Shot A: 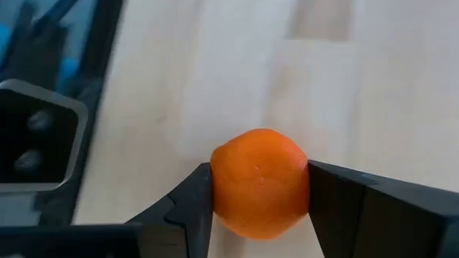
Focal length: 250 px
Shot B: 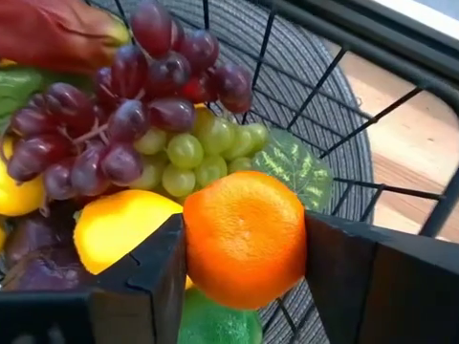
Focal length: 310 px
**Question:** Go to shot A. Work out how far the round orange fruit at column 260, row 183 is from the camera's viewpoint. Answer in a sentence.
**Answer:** As far as I can tell, the round orange fruit at column 260, row 183 is 8.9 centimeters from the camera.

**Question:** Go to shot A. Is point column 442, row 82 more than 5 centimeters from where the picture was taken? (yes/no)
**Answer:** yes

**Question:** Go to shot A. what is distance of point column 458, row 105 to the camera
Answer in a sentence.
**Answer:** The estimated depth of point column 458, row 105 from the camera is 11.0 centimeters.

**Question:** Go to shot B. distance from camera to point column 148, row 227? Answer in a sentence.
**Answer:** The camera's distance to point column 148, row 227 comes out to 13.9 centimeters.

